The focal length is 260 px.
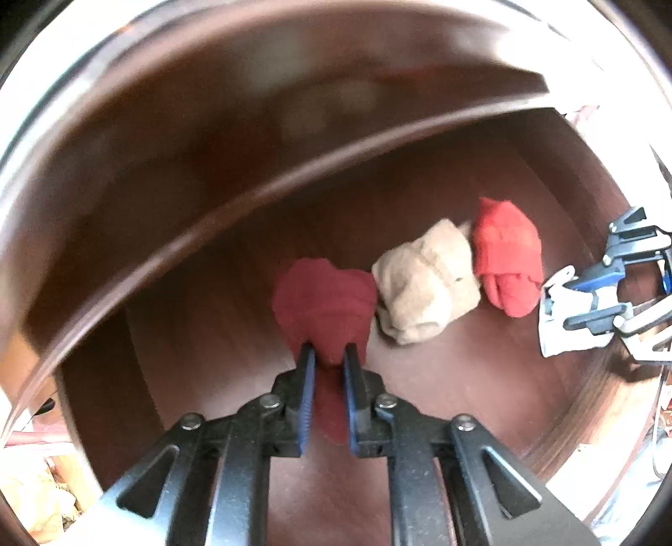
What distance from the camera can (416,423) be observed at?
0.066 metres

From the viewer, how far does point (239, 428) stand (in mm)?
63

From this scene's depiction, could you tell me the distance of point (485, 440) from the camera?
54 millimetres

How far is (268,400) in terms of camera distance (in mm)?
78

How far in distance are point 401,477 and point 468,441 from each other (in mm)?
23

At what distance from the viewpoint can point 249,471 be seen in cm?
4.7

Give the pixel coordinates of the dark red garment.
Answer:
[326, 305]

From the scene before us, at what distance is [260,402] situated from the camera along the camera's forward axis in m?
0.078

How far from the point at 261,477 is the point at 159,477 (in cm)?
3.0

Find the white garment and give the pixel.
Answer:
(559, 324)

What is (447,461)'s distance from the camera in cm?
5.6

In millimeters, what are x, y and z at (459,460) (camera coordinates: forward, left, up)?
(49, -34, -45)

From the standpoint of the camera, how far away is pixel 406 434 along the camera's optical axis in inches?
2.43

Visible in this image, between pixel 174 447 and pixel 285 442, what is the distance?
34mm

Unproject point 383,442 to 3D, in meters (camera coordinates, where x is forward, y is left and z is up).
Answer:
(0.064, -0.016, -0.045)
